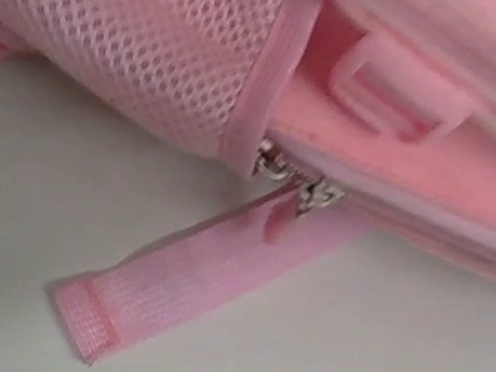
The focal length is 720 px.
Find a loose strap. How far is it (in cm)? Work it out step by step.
Position in the image: (180, 287)
Edges: (62, 328), (340, 207)
Size in pixels = √((340 − 62)² + (328 − 207)²) = 303 px
Real size ≈ 10.7 cm
Depth = focal length × real size / size in pixels = 720 × 10.7 / 303 = 25.4 cm
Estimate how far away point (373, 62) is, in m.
0.184
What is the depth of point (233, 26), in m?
0.181
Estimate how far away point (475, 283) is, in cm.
28.8
